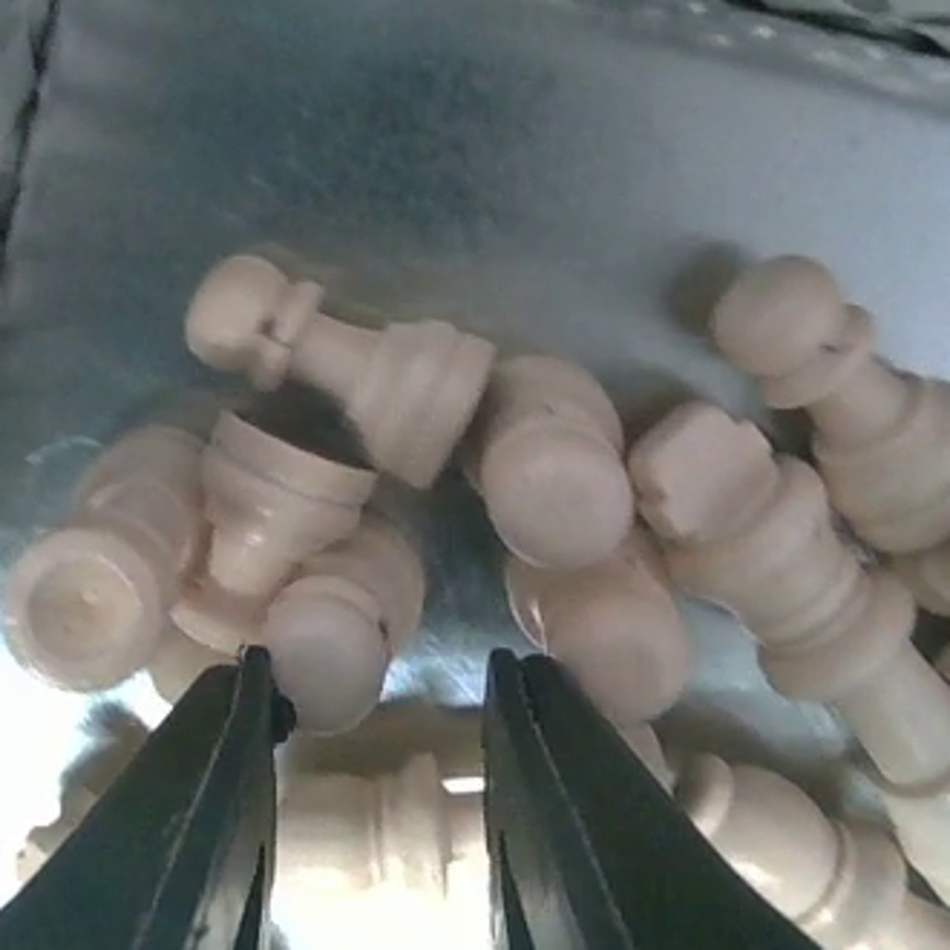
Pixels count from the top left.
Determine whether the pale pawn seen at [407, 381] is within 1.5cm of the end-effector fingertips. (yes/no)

no

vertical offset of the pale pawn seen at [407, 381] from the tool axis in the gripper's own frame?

2.2cm up

